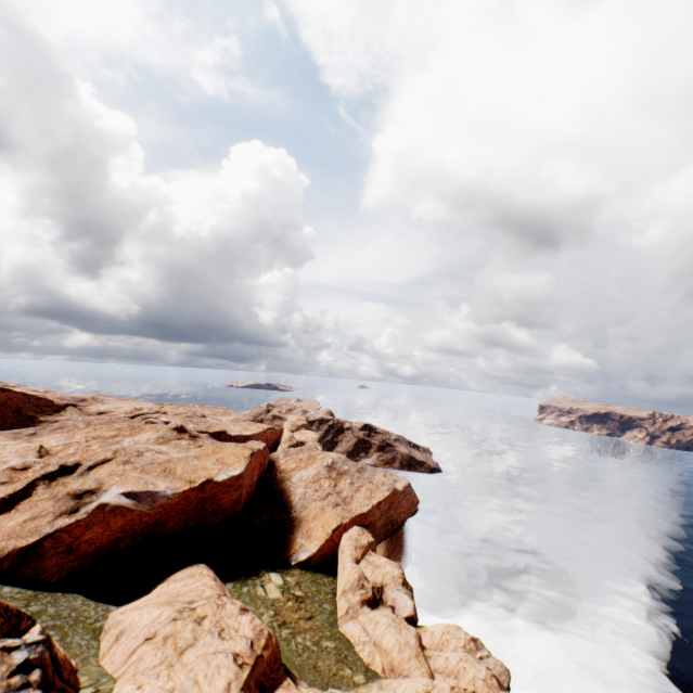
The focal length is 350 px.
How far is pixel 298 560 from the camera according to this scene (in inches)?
1564

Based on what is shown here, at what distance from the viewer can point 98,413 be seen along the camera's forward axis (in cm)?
7405

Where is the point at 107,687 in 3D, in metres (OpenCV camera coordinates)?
(-12.74, 18.28, 18.44)

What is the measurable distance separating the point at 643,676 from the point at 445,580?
726 inches

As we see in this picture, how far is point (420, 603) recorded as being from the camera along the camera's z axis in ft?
124

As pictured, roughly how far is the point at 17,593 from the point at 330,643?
909 inches

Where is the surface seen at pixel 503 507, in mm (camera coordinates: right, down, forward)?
(30696, 31689, 67683)

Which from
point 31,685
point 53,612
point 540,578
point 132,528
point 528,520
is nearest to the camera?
point 31,685

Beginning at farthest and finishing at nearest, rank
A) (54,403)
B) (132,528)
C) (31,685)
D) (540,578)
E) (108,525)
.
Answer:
(54,403), (540,578), (132,528), (108,525), (31,685)

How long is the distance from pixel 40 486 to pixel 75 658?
1979 centimetres

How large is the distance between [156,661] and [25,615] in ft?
24.4

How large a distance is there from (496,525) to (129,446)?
60237 millimetres

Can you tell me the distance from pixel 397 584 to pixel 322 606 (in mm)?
7965

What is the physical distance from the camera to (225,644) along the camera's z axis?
20.8 m

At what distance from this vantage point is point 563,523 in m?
62.6

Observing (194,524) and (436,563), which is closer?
(194,524)

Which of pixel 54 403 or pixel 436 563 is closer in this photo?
pixel 436 563

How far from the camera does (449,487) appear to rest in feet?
249

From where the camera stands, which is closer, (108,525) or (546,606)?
(108,525)

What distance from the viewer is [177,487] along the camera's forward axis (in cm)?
3632

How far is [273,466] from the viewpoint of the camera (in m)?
63.9

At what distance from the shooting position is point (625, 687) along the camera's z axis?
2970cm

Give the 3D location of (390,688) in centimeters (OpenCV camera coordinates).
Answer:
(238, 1842, 1855)
